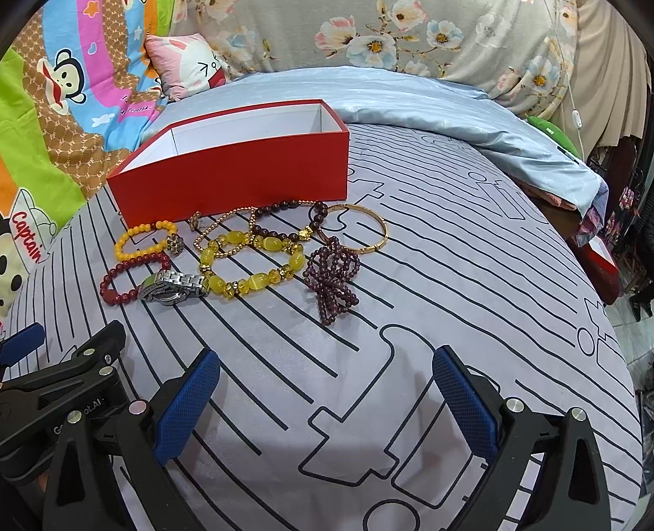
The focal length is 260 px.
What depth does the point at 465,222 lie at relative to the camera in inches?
8.58

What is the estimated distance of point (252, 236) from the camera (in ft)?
0.647

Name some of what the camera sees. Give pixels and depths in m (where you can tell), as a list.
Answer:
- silver watch (174, 285): 0.155 m
- dark red bead bracelet (125, 277)
- yellow bead bracelet (140, 243)
- pink pillow (185, 64)
- gold bangle (355, 234)
- light blue quilt (453, 111): 0.517 m

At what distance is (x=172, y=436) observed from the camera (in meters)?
0.059

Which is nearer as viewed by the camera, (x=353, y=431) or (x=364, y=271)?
(x=353, y=431)

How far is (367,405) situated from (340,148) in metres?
0.187

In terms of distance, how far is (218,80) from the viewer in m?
0.879

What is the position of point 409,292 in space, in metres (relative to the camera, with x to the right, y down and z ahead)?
(0.053, 0.017, 0.164)

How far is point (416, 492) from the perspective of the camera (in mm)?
81

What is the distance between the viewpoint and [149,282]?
0.152m

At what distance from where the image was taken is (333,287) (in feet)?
0.526

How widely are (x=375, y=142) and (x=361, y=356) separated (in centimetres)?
33.2

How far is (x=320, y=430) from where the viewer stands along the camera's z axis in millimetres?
106

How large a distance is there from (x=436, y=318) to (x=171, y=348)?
16.4 cm

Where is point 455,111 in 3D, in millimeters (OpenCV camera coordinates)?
(320, -392, 525)

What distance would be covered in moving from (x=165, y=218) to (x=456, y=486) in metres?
0.300

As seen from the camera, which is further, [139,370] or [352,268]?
[352,268]

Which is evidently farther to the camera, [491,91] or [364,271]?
[491,91]
